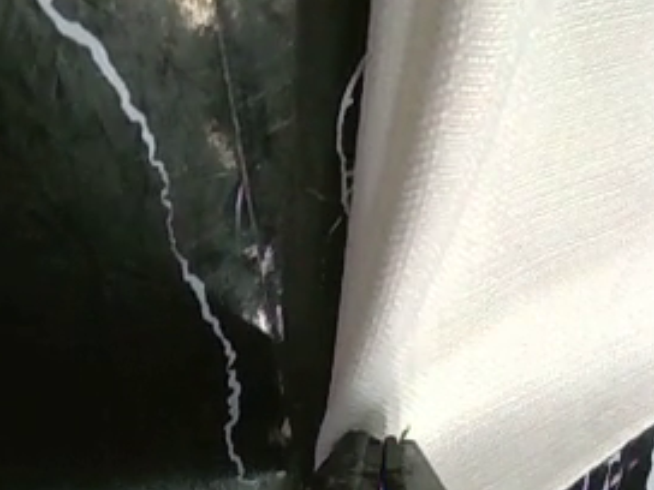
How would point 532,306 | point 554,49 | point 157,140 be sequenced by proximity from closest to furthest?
point 157,140 → point 554,49 → point 532,306

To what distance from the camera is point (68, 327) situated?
0.107m

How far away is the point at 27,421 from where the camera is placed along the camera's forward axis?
0.108m

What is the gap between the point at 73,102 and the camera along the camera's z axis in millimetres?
95

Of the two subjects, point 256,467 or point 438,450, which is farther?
point 438,450

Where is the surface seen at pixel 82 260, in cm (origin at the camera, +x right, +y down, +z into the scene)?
(-2.6, 0.2, 10.4)

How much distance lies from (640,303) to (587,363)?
0.054ft

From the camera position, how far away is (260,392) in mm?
132

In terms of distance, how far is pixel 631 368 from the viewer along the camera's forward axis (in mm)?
190

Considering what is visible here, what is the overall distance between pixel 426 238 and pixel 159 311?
0.039 metres

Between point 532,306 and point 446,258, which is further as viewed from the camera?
point 532,306

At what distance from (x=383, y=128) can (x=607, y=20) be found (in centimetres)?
4.3

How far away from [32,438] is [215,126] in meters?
0.042

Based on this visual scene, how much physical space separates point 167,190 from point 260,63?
1.8cm

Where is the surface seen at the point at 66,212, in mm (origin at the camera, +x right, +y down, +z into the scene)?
(-27, -3, 100)

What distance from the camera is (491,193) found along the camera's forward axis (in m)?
0.138

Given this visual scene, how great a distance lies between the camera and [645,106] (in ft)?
0.505

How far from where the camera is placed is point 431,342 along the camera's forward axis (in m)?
0.145

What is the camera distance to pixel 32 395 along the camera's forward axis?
0.107 metres

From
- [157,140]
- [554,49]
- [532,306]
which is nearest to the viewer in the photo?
[157,140]

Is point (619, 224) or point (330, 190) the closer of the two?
point (330, 190)

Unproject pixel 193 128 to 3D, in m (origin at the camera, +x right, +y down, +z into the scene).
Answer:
(-0.014, -0.013, 0.106)

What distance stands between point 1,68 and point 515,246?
84 mm
